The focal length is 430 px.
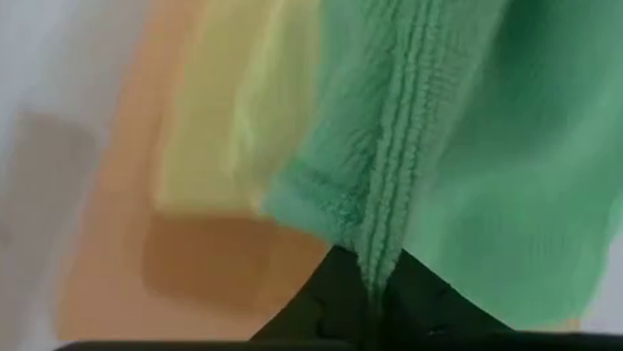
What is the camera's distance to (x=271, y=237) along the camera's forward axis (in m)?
0.215

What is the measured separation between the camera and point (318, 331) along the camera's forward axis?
0.197 ft

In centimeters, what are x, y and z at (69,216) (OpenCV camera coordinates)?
(-11.4, 1.9, 20.3)

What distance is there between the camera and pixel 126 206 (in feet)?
0.679

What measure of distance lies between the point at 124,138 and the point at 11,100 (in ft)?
0.182

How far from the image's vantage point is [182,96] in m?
0.211

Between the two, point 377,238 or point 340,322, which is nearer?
point 340,322

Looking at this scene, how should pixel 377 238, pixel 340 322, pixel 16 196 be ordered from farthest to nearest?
pixel 16 196 → pixel 377 238 → pixel 340 322

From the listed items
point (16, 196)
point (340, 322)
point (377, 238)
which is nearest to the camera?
point (340, 322)

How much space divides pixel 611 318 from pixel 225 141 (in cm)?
23.5

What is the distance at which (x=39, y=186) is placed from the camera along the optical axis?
7.99 inches

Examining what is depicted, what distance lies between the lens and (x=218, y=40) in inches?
8.30

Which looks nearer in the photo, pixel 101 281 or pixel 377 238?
pixel 377 238

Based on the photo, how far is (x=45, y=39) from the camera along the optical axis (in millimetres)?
209

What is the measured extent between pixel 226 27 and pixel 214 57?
16mm

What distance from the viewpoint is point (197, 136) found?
0.682ft

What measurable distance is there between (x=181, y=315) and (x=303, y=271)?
0.205 ft

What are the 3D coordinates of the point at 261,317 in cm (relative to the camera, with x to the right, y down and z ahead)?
(-2.5, 6.9, 21.1)

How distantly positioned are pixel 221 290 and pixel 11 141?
0.122 meters

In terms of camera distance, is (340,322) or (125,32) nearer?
(340,322)

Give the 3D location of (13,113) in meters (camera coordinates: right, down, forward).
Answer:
(-0.142, -0.029, 0.205)

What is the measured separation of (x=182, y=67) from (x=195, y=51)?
0.034ft

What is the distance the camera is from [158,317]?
205mm
